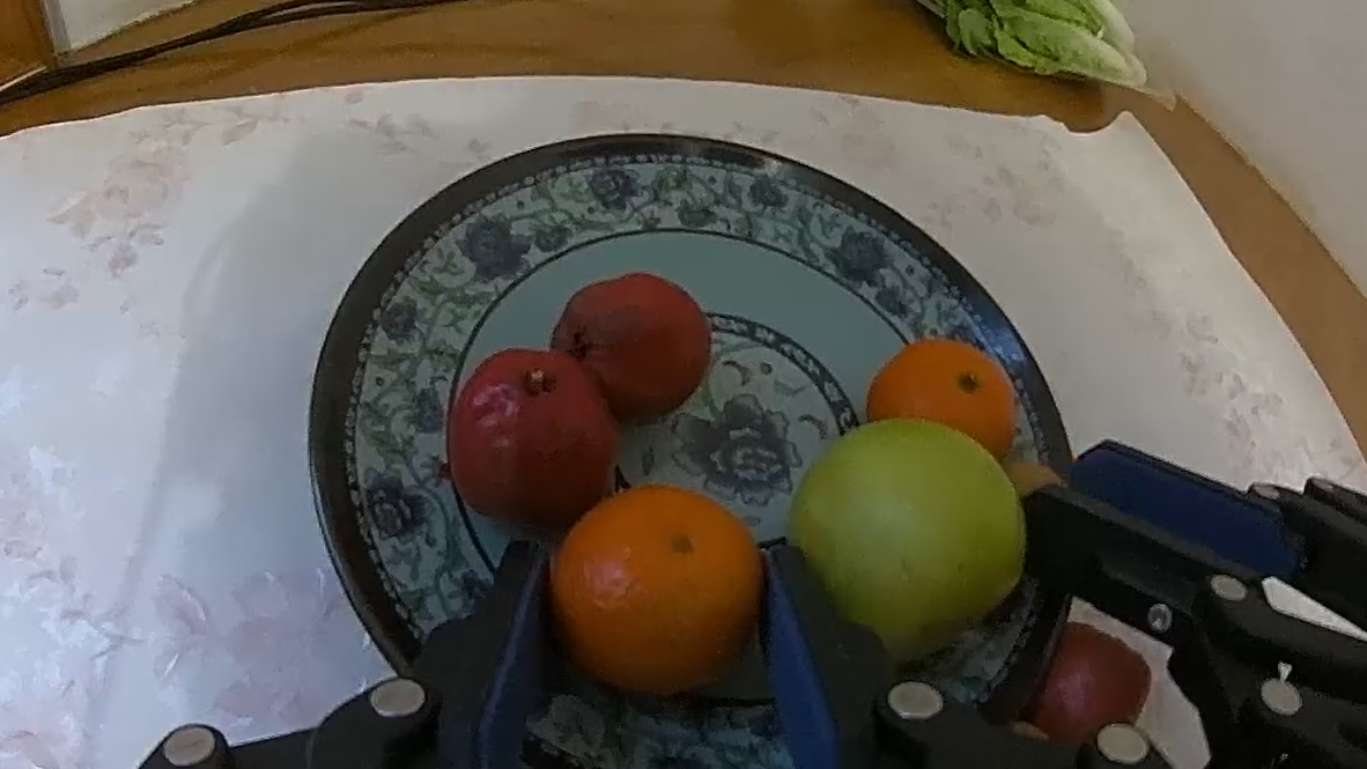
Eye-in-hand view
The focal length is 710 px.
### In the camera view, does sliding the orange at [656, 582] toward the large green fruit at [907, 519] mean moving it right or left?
right

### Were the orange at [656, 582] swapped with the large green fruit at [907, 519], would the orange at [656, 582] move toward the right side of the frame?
yes

